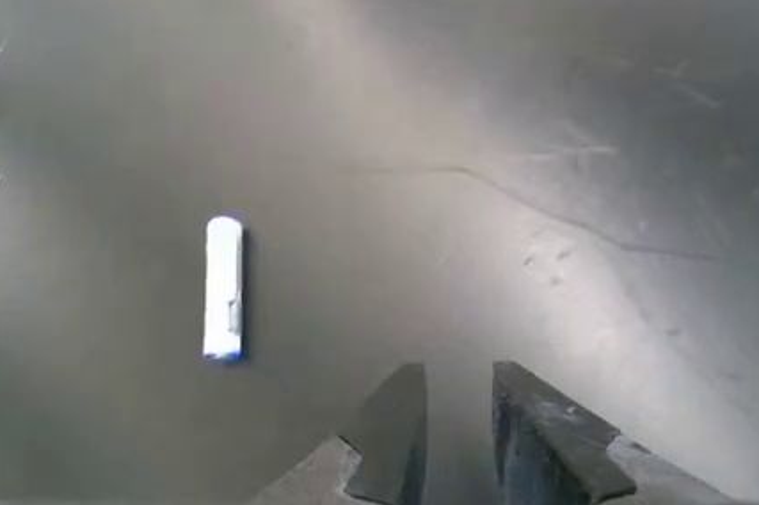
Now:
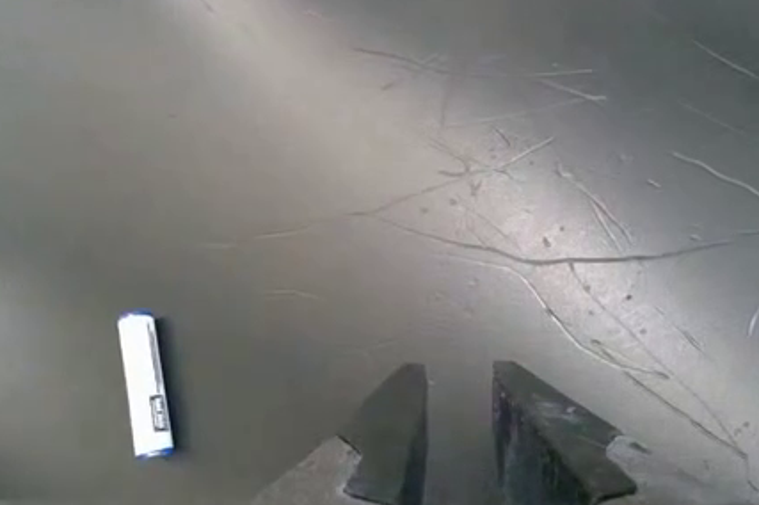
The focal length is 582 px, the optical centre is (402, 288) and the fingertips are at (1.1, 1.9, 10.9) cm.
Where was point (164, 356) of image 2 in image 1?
[246, 265]
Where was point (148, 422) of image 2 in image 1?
[222, 322]
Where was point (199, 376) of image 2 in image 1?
[277, 291]
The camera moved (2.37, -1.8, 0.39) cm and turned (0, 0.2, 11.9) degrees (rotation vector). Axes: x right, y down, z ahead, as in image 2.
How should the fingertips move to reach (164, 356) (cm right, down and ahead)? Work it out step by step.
Match in image 1: (246, 265)
Lens distortion: small
Corrected for the turn = (246, 265) rotated by (0, -0.2, -11.9) degrees = (242, 298)
Shift in x = 242 - 164 = 78 px
Pixels from centre = 242 - 402 = -160 px
Depth = (focal length · move right - pixels from centre · move ahead) / shift = (582 · 2.37 - (-160) · 0.39) / 78 = (1379.34 - (-62.4)) / 78 = 1441.74 / 78 = 18.5 cm
Right of the camera = (x - centre x) · depth / focal length = (164 - 402) · 18.5 / 582 = -7.6 cm
Down from the camera = (y - centre y) · depth / focal length = (356 - 288) · 18.5 / 582 = 2.2 cm
Offset = (right, down, depth) - fingertips = (-7.6, 2.2, 18.5) - (1.1, 1.9, 10.9) = (-8.7, 0.3, 7.6) cm
Is that point where the fingertips would close? no
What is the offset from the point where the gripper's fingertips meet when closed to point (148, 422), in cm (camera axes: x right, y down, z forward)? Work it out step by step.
Match in image 1: (222, 322)
Lens distortion: small
Corrected for the turn = (222, 322) rotated by (0, -0.2, -11.9) degrees = (231, 359)
Shift in x = 231 - 148 = 83 px
Pixels from centre = 231 - 402 = -171 px
Depth = (focal length · move right - pixels from centre · move ahead) / shift = (582 · 2.37 - (-171) · 0.39) / 83 = (1379.34 - (-66.69)) / 83 = 1446.03 / 83 = 17.4 cm
Right of the camera = (x - centre x) · depth / focal length = (148 - 402) · 17.4 / 582 = -7.6 cm
Down from the camera = (y - centre y) · depth / focal length = (422 - 288) · 17.4 / 582 = 4.0 cm
Offset = (right, down, depth) - fingertips = (-7.6, 4.0, 17.4) - (1.1, 1.9, 10.9) = (-8.7, 2.1, 6.5) cm
Is that point where the fingertips would close? no
